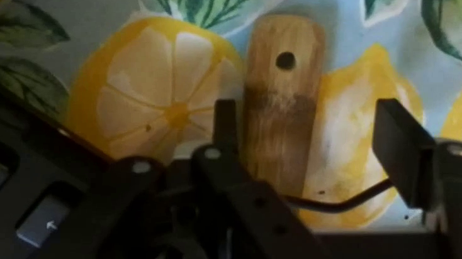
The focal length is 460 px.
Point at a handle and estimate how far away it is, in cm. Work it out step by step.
Location: (287, 41)
Edges: (244, 98), (315, 108)
Size in the image = √((315 − 244)² + (108 − 98)²) = 72 px
Real size ≈ 2.6 cm
Distance from the camera = focal length × real size / size in the image = 460 × 2.6 / 72 = 16.6 cm
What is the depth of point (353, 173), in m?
0.19
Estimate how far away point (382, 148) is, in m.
0.16
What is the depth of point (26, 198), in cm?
13.3
